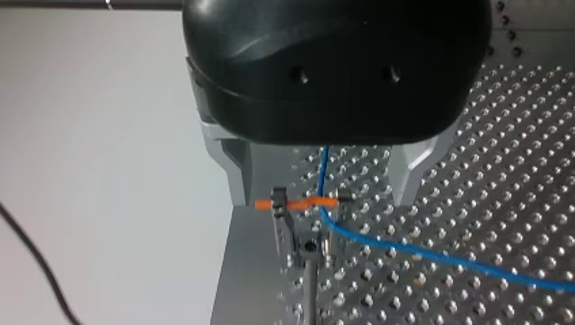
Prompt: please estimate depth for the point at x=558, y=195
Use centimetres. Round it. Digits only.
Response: 35

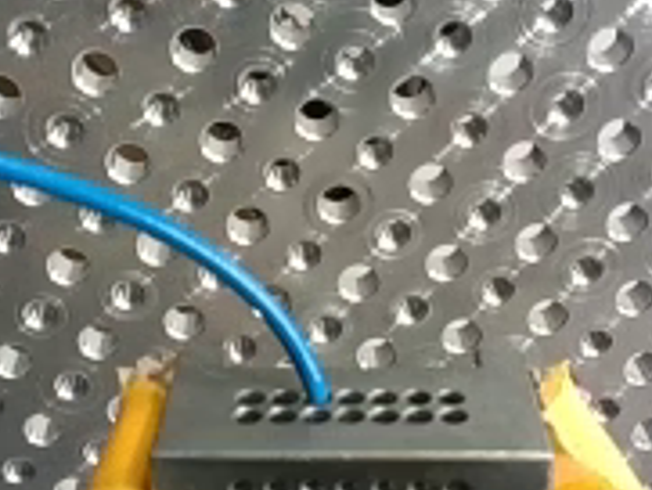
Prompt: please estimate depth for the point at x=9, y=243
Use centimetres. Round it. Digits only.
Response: 23

